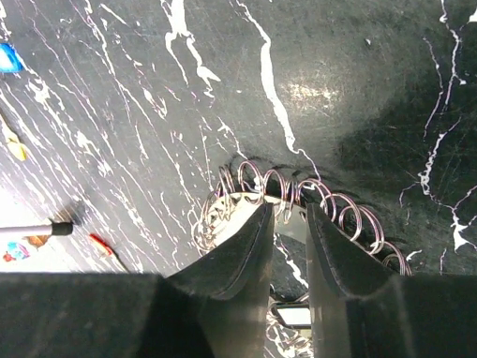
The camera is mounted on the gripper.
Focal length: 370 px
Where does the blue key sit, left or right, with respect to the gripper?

Left.

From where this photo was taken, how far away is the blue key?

29.1 cm.

